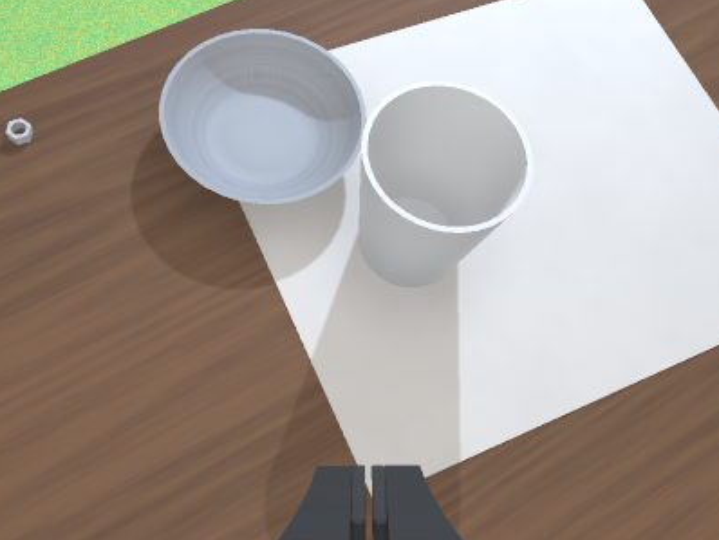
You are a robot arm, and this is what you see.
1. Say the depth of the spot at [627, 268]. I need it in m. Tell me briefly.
0.520 metres, roughly.
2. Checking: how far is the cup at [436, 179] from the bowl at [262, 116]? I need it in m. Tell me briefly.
About 0.116 metres, straight-line.
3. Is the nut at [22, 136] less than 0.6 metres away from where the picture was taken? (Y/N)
Y
